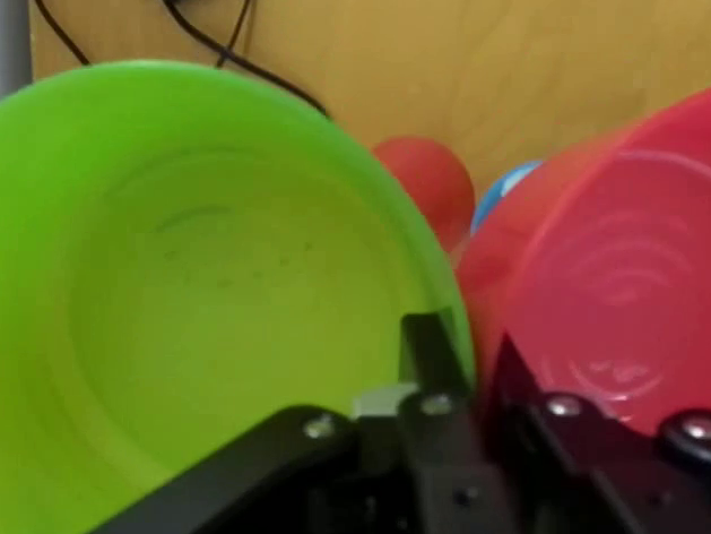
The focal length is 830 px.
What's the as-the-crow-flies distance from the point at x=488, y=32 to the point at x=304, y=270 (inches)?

~11.3 in

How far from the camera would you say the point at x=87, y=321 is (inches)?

~8.3 in

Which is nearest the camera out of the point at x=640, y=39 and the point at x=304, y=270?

The point at x=304, y=270

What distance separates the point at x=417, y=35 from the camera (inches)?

~18.3 in

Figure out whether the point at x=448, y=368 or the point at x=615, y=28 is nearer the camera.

The point at x=448, y=368

